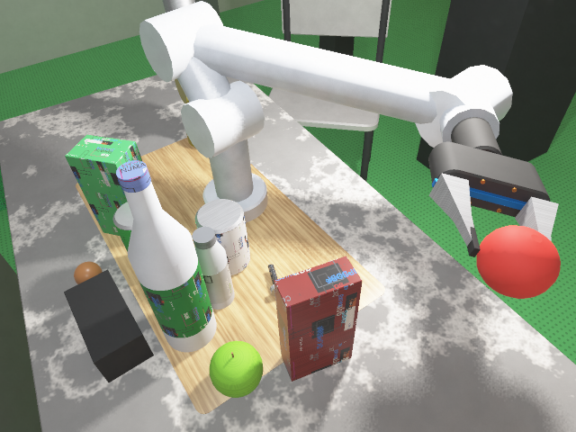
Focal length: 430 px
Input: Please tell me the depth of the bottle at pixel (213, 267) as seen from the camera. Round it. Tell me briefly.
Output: It's 58 cm away.
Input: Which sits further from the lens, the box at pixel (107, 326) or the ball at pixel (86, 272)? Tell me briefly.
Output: It would be the ball.
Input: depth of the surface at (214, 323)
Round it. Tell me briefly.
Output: Its depth is about 62 cm.
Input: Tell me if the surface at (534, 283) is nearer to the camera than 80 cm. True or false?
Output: True
